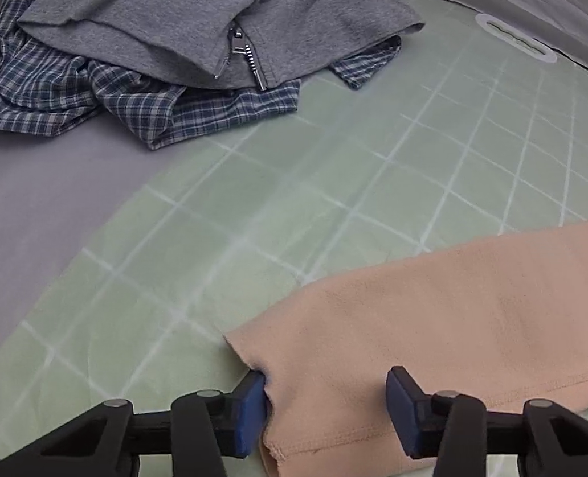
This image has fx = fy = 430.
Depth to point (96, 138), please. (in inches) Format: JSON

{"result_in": 9.3}

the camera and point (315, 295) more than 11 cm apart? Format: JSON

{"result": true}

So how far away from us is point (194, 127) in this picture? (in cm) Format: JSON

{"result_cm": 23.9}

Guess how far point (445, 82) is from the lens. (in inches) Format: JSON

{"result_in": 11.9}

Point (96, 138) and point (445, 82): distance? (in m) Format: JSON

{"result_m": 0.253}

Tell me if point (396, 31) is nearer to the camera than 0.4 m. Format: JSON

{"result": true}

